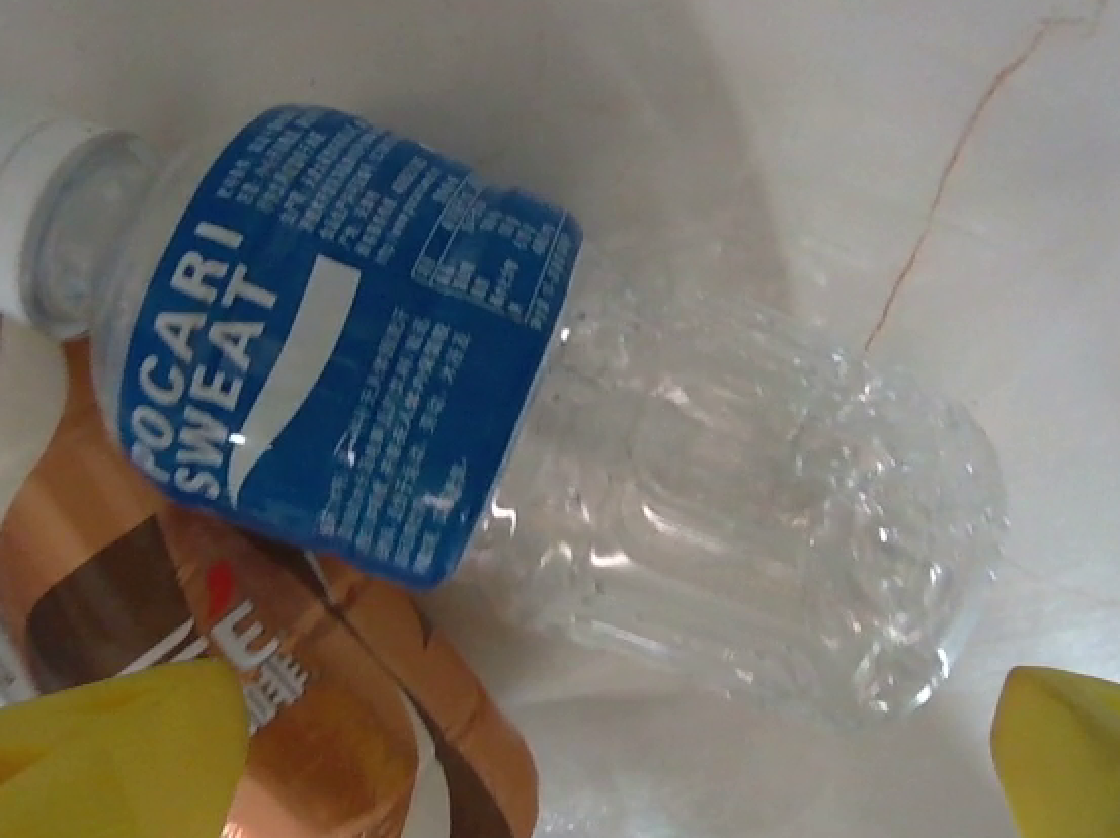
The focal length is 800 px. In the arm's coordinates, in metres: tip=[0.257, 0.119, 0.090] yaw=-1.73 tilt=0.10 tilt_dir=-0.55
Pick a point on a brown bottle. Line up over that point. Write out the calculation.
Brown bottle: pixel (387, 784)
Going straight down, the gripper lands at: (608, 442)
Error right in the picture ~ -0.037 m
Error up in the picture ~ -0.038 m
Picture right, in the arm's axes = (cos(yaw), sin(yaw)) = (cos(-1.73), sin(-1.73)) = (-0.159, -0.987)
Picture up, in the arm's axes = (-sin(yaw), cos(yaw)) = (0.987, -0.159)
Move = error right * picture right + error up * picture up = -0.037 * (-0.159, -0.987) + (-0.038) * (0.987, -0.159) = (-0.032, 0.043) m
New position = tip + move = (0.257, 0.119) + (-0.032, 0.043) = (0.225, 0.162) m
Distance to move = sqrt((-0.032)**2 + 0.043**2) = 0.054 m
Lined up already (within 0.02 m)? 0.054 >= 0.02, so no
